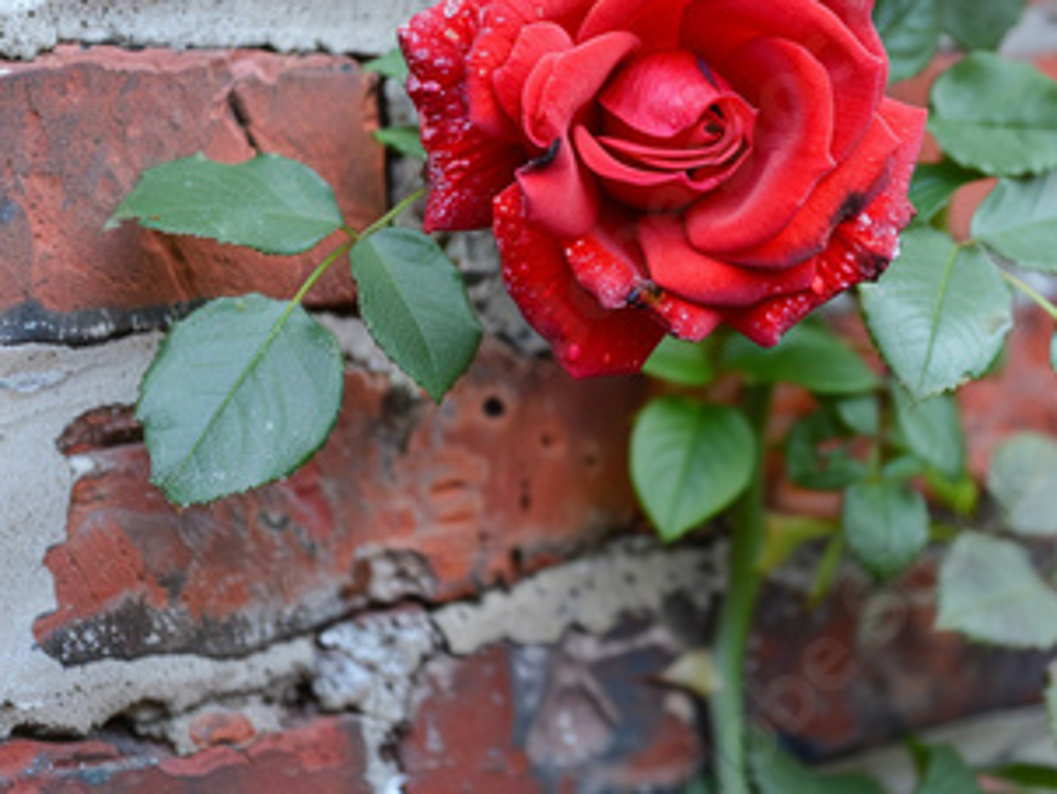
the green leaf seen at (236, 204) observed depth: 499 mm.
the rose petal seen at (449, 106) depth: 469 mm.
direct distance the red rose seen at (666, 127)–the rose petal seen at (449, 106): 49 mm.
